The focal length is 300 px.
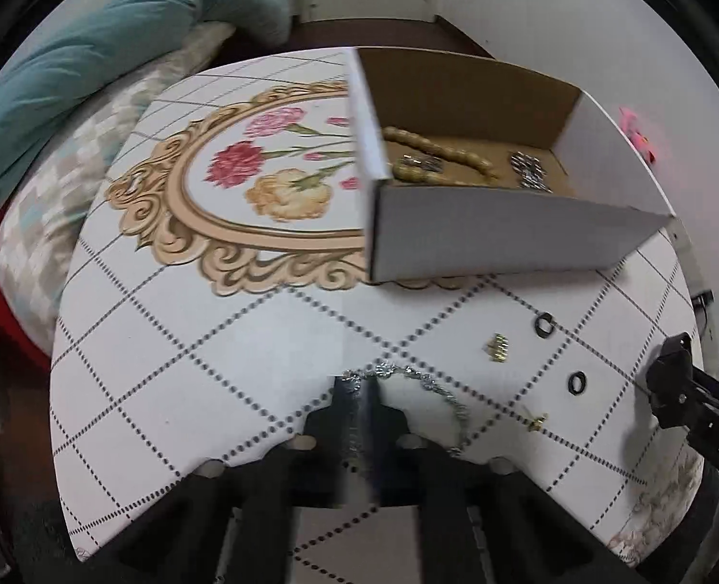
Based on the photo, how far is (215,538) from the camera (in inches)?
1.79

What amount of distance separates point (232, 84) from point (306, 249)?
0.240m

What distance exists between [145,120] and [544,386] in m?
0.426

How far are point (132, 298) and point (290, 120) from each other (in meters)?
0.175

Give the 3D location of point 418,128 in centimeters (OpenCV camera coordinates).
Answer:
(4.3, -11.7, 18.6)

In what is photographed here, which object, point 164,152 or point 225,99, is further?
point 225,99

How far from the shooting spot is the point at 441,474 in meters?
0.065

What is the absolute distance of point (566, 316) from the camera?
0.143 metres

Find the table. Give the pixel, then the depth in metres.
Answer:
(253,346), 0.136 metres

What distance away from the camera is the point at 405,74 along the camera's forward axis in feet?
0.476

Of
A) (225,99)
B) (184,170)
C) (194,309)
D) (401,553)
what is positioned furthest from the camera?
(225,99)

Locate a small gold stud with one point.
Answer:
(537, 420)

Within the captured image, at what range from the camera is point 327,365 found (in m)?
0.133

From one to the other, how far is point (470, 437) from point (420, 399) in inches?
1.24

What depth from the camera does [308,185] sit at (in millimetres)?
174

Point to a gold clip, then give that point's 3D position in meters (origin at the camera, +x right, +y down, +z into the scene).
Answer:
(496, 348), at (0.069, 0.028, 0.135)

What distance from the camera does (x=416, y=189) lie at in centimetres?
8.5

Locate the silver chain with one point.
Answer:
[438,389]

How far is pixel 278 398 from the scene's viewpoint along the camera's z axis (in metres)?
0.126

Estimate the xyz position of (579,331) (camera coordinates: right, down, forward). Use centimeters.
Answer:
(13.2, 2.1, 13.9)

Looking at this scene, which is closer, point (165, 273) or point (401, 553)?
point (401, 553)
